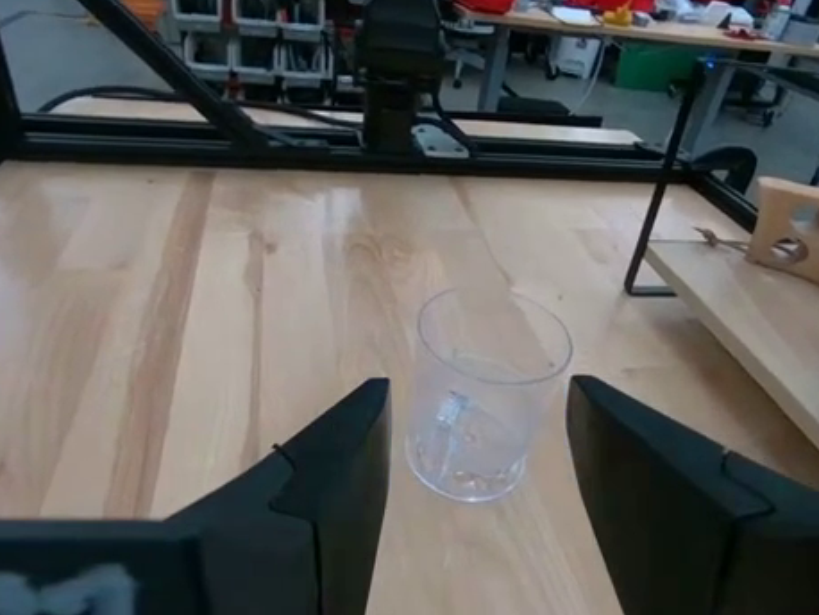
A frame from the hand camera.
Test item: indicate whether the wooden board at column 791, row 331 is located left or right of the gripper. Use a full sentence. Compared with the jaws, the wooden board at column 791, row 331 is off to the right.
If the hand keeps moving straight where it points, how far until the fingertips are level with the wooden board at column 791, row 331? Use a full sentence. Looking down the gripper's axis, the fingertips are behind the wooden board at column 791, row 331 by 242 mm.
